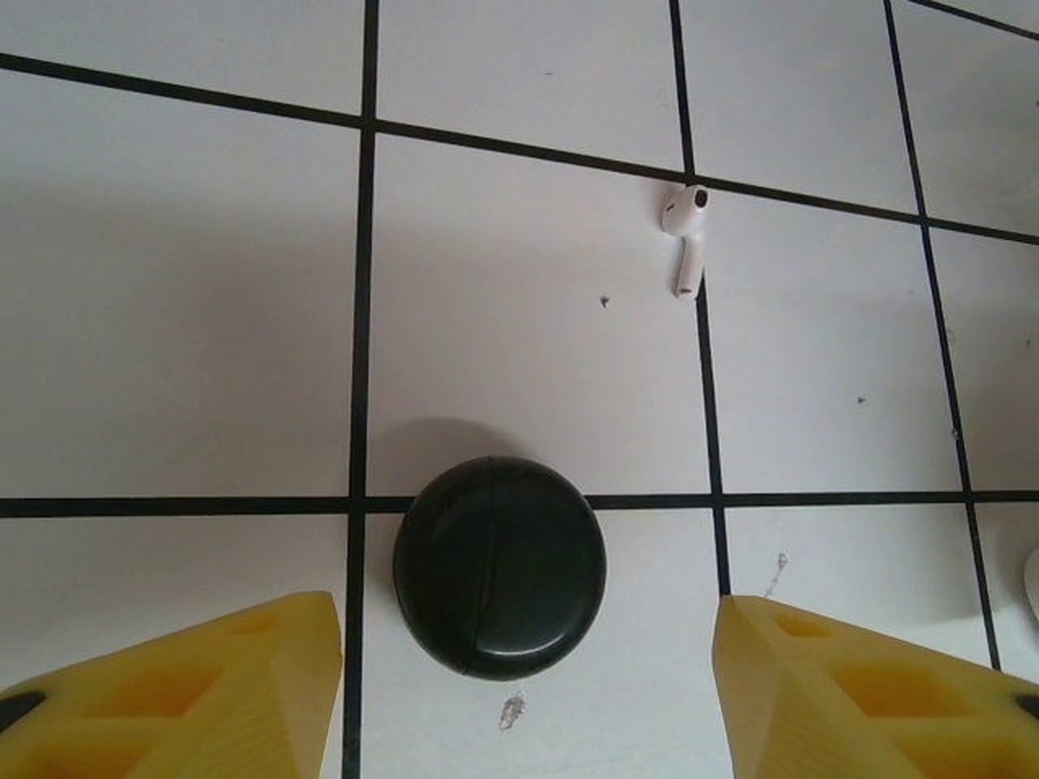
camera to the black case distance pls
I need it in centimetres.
14.1 cm
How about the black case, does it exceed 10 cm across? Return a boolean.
false
